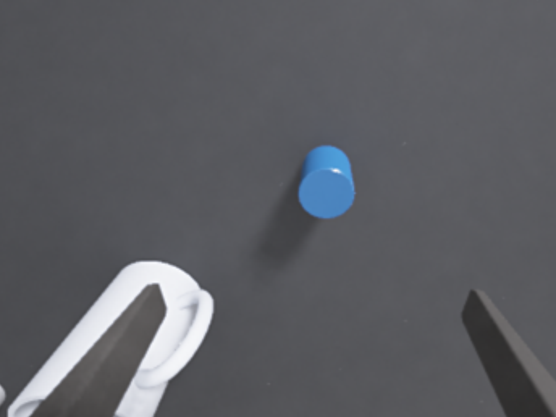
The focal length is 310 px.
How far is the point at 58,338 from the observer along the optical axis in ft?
1.065

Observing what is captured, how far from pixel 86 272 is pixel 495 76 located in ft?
1.049

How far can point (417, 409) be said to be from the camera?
331mm

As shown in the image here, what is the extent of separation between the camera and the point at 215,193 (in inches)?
8.69

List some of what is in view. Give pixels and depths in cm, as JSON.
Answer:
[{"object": "cylinder", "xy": [325, 183], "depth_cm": 16.6}, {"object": "mug", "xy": [164, 345], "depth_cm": 21.6}]

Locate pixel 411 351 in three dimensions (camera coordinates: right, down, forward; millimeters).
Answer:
(131, 139, 281)

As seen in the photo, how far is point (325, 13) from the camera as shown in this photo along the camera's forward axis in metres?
0.159

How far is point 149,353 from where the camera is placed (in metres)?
0.205

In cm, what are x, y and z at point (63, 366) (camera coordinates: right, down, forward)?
(-11.3, 8.6, 18.6)

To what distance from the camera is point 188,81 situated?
0.612 ft

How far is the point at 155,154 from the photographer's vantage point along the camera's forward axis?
0.212 metres

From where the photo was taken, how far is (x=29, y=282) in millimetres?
288
